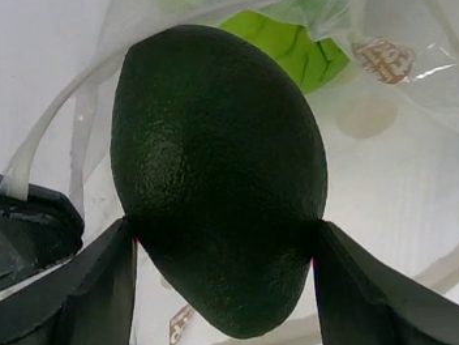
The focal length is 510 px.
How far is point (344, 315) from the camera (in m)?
0.107
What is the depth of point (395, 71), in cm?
27.4
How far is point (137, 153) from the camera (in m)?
0.127
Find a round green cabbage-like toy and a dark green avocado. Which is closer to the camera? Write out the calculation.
Round green cabbage-like toy: at (312, 62), depth: about 27.7 cm
Dark green avocado: at (219, 169), depth: about 12.3 cm
Compare the depths: 12.3 < 27.7
Answer: dark green avocado
